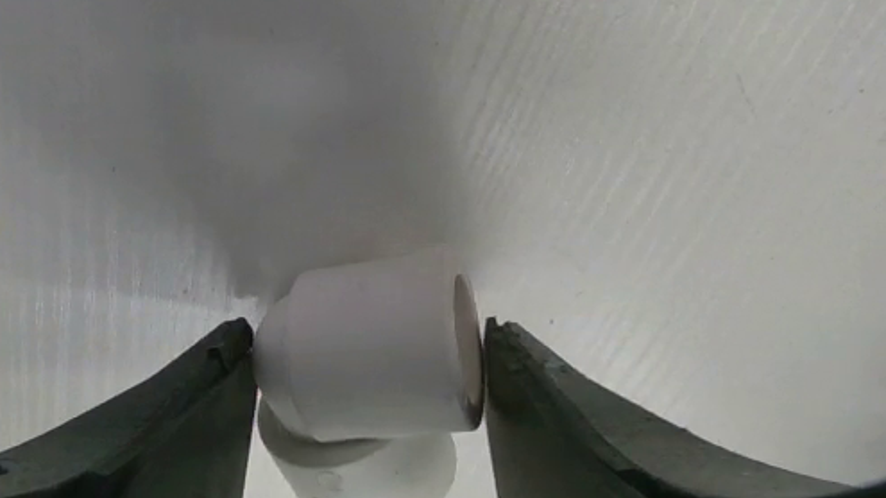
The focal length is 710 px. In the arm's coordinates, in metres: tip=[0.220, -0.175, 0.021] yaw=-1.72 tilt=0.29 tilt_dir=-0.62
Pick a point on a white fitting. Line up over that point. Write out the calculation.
White fitting: at (364, 491)
Where the gripper would land: (370, 337)
Error right in the picture ≈ -0.005 m
Error up in the picture ≈ -0.015 m
Picture right, in the arm's axes = (cos(yaw), sin(yaw)) = (cos(-1.72), sin(-1.72)) = (-0.149, -0.989)
Picture up, in the arm's axes = (-sin(yaw), cos(yaw)) = (0.989, -0.149)
Move = error right * picture right + error up * picture up = -0.005 * (-0.149, -0.989) + (-0.015) * (0.989, -0.149) = (-0.014, 0.007) m
Target = tip + move = (0.220, -0.175) + (-0.014, 0.007) = (0.206, -0.168) m
Length of the move = sqrt((-0.014)^2 + 0.007^2) = 0.016 m
Lined up already (within 0.02 m)? 0.016 < 0.02, so yes
